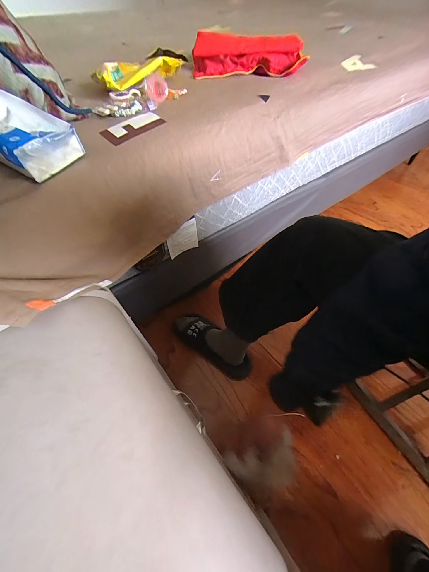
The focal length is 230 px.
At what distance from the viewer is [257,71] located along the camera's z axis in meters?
0.57

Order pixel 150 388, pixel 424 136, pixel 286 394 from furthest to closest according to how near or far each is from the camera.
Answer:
1. pixel 424 136
2. pixel 286 394
3. pixel 150 388

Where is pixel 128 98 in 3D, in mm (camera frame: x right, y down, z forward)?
(-173, -378, 472)

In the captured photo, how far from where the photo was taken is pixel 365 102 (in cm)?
64.3

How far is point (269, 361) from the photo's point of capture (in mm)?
732

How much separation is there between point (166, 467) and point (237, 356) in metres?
0.46

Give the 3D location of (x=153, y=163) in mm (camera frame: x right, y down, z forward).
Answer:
(-104, -208, 396)

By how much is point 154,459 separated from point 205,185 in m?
0.45

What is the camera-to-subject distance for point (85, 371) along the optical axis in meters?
0.28

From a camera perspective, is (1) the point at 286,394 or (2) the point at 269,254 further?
(2) the point at 269,254

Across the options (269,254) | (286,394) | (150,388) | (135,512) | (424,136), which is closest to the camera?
(135,512)

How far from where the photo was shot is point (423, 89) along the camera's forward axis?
0.77 metres

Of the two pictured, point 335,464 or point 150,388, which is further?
point 335,464

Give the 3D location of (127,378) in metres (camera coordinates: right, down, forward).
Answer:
(-0.105, 0.112, 0.282)

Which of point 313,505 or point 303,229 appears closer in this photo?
point 303,229

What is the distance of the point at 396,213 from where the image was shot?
1.07 meters

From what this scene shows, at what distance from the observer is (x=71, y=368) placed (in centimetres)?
27.7

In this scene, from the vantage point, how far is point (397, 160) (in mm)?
1027

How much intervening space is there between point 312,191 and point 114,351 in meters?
0.76

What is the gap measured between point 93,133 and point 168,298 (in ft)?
1.36

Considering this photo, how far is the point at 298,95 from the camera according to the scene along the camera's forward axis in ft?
1.76

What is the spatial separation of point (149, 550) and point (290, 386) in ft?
0.94

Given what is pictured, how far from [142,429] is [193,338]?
440mm
